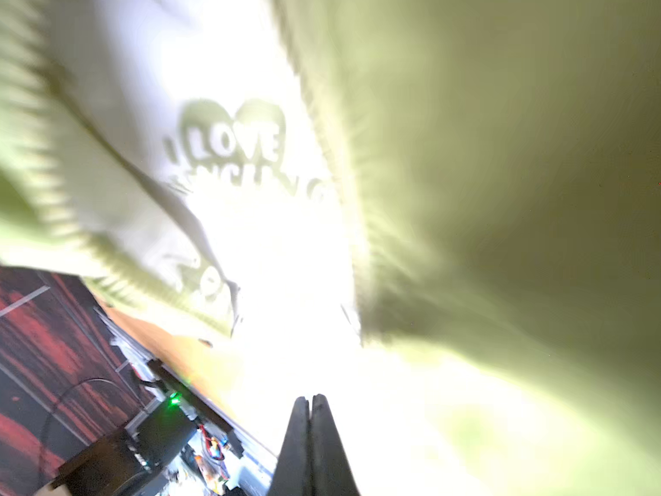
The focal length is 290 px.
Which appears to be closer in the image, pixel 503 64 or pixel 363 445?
pixel 503 64

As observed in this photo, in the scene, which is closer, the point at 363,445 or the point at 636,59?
the point at 636,59

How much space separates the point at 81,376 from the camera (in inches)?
21.46

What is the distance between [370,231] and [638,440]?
0.071m

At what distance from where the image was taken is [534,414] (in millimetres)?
80

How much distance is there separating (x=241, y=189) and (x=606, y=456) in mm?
114

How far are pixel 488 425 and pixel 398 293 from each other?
0.158ft

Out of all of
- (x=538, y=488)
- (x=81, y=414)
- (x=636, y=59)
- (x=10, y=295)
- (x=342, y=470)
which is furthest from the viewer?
(x=81, y=414)

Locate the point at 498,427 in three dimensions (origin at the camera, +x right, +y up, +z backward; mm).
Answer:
(49, -50, -90)

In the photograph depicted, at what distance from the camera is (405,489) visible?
15.0 centimetres

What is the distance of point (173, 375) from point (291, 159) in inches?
17.45

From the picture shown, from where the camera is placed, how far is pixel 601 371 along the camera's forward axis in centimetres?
6.5

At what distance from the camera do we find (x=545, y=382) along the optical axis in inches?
2.91

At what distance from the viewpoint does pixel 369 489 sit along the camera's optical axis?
0.584ft

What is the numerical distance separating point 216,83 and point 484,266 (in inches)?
2.95

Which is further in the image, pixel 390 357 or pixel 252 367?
pixel 252 367

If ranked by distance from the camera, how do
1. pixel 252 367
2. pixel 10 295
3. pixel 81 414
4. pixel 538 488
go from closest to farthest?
pixel 538 488
pixel 252 367
pixel 10 295
pixel 81 414

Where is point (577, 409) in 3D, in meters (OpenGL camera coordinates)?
(0.057, -0.035, -0.073)

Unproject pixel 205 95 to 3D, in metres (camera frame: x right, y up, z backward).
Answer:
(-0.033, 0.037, -0.073)

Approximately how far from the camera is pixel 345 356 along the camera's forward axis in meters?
0.117

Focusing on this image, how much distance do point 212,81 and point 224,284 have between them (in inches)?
3.38

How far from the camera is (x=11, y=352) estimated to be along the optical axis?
1.482 feet

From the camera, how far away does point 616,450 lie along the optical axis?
73mm
